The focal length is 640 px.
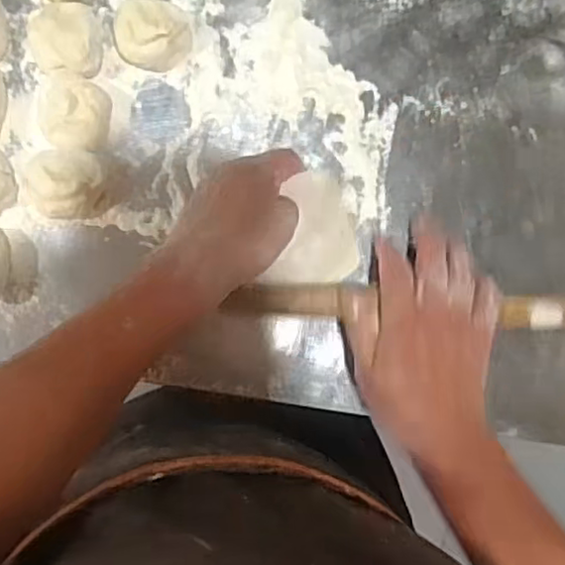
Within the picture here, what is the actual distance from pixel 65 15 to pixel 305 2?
0.176 metres

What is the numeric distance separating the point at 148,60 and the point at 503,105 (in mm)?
274

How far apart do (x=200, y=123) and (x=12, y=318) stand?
19.8 cm

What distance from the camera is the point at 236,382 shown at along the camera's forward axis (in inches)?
19.16

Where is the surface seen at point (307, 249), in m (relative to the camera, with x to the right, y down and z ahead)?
(0.017, -0.026, 0.481)

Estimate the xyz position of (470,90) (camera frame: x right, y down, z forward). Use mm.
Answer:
(143, -149, 504)

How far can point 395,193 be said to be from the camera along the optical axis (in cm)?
49.8

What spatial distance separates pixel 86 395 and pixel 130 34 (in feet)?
0.822

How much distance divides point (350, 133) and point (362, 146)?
0.53 inches

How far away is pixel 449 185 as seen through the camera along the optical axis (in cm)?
50.7

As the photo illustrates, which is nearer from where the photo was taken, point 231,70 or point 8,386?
point 8,386

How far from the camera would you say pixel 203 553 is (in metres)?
0.272

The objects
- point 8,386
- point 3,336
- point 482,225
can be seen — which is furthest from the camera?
point 482,225

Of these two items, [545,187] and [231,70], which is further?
[545,187]

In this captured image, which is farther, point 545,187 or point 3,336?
point 545,187

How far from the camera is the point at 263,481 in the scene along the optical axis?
1.238 ft

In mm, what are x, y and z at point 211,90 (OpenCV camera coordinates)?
(-54, -144, 469)

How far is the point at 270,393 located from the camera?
0.488 metres

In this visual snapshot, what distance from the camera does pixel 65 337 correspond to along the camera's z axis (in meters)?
0.332

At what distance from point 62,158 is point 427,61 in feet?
0.929

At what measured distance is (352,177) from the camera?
489 millimetres

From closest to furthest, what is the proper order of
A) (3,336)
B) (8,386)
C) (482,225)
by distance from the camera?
(8,386) < (3,336) < (482,225)

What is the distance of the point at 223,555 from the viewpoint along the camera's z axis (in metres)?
0.276
